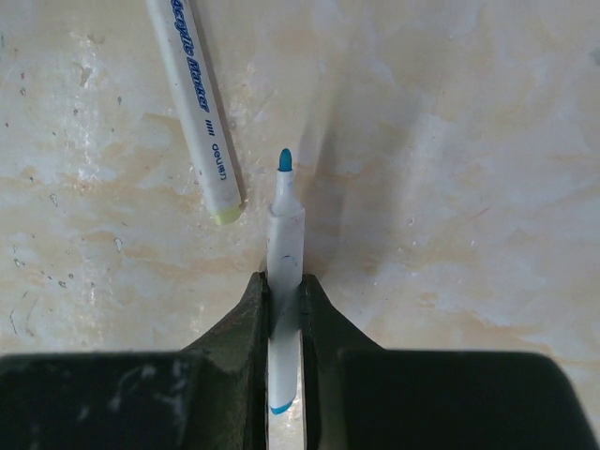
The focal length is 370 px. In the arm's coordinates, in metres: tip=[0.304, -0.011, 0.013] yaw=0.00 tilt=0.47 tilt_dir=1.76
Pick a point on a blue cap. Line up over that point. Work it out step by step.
Blue cap: pixel (286, 155)
Going straight down, the gripper lands at: (290, 277)
Gap right in the image ≈ 0.000 m
Gap up in the image ≈ 0.052 m
Image right, in the arm's axes = (cos(yaw), sin(yaw)) = (cos(0.00), sin(0.00)) = (1.000, 0.000)
Image up, in the arm's axes = (-sin(yaw), cos(yaw)) = (0.000, 1.000)
Move = gap right × image right + gap up × image up = 0.000 × (1.000, 0.000) + 0.052 × (0.000, 1.000) = (0.000, 0.052) m
New position = tip + move = (0.304, -0.011) + (0.000, 0.052) = (0.304, 0.041) m
Length of the move = √(0.000² + 0.052²) = 0.052 m
Lined up before the move (within 0.02 m)? 0.052 ≥ 0.02, so no
